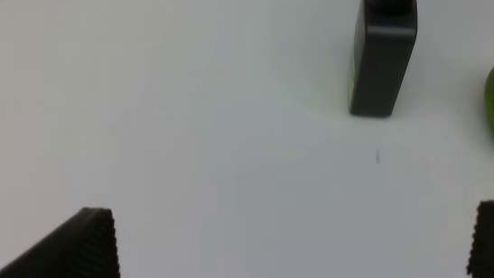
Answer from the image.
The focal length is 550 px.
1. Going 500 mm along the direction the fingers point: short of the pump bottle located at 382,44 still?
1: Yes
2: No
2: No
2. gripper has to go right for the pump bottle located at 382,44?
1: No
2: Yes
2: Yes
